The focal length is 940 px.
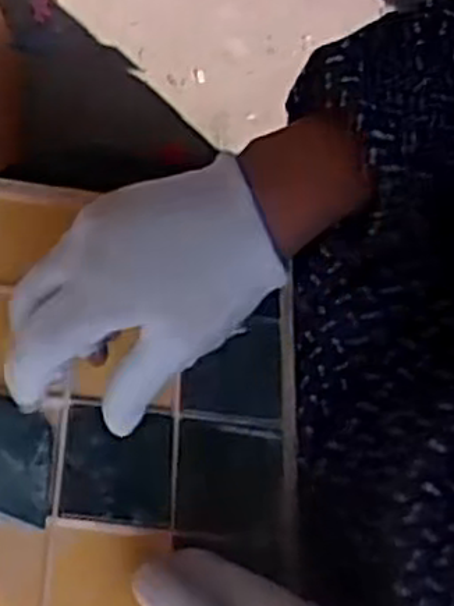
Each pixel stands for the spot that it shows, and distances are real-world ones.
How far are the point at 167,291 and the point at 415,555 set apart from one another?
0.141 metres

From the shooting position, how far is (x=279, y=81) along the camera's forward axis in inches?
43.61

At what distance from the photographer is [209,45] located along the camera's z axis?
3.689ft

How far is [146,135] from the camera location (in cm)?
104.8

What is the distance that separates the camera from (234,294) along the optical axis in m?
0.373

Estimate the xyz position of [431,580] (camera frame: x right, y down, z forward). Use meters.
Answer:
(0.077, 0.104, 0.395)

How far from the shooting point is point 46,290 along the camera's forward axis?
1.226 feet

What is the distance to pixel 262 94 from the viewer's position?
109.2 centimetres

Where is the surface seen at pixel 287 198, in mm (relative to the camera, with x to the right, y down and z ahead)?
(25, -43, 390)

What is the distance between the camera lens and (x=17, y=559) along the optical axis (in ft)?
1.369

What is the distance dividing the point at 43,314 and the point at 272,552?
0.499 feet

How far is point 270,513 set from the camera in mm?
446

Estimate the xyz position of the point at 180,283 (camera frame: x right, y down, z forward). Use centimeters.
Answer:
(-1.8, -0.8, 36.6)

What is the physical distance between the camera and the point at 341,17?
3.917 ft

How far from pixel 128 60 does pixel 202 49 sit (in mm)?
91

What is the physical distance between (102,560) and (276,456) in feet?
0.304
